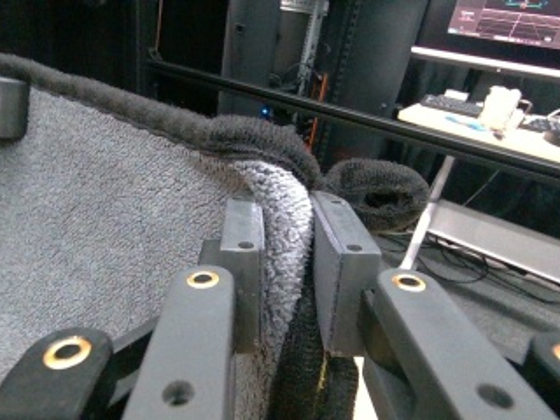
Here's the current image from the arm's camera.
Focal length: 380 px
[request] what depth is the folded towel at (74, 228) at
Answer in a sentence.
[reply] It's about 0.137 m away.
[request] Find the distance between the point at (279, 364) and the camera. Tell me briefly.
[reply] Looks like 0.082 m.
[request] Is the point at (545, 41) nearer the camera than the point at (373, 347) is? (yes/no)
[reply] no
[request] What's the straight distance from the folded towel at (74, 228) over to the point at (286, 119)? Tell me briefly.
[reply] Best guess: 1.806 m.
[request] Order the point at (112, 219) and the point at (303, 266) by distance to the camera: which is closest? Answer in a sentence.
[reply] Pretty sure it's the point at (303, 266).
[request] Length of the straight line joining the point at (373, 347) and the point at (279, 364)? Tell me briefly.
[reply] Just about 0.022 m.
[request] Is the distance from the camera to the point at (258, 312) smaller than the distance from the camera to the point at (286, 119)? (yes/no)
[reply] yes
